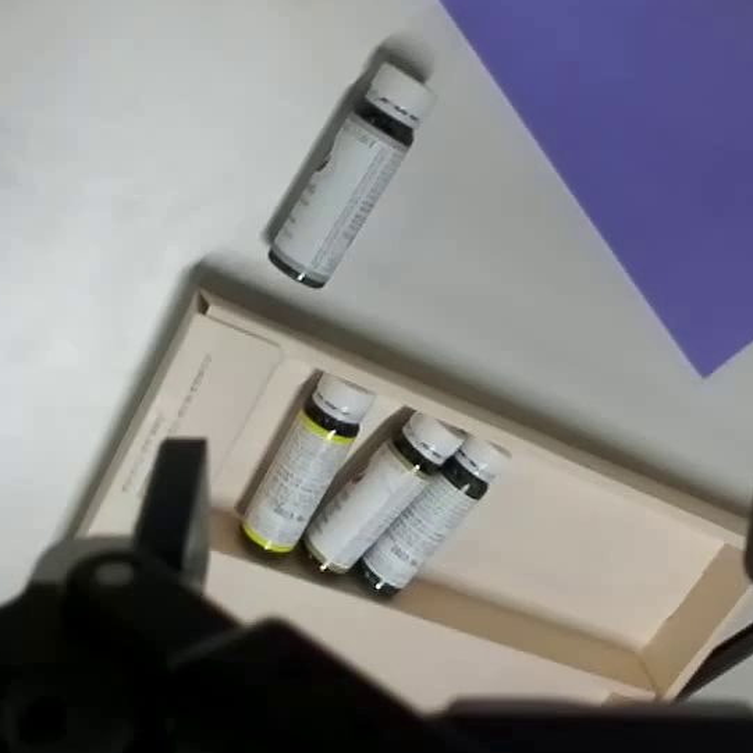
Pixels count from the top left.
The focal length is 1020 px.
The object referred to as the small bottle located at (336,203) is roughly 78 millimeters long.
From the image, the width of the small bottle located at (336,203) is estimated at 23 millimeters.
Of the small bottle located at (336,203) and the white-capped bottle located at (373,498), the one with the larger depth is the white-capped bottle.
The range from the camera to the wooden tray is 473 millimeters.
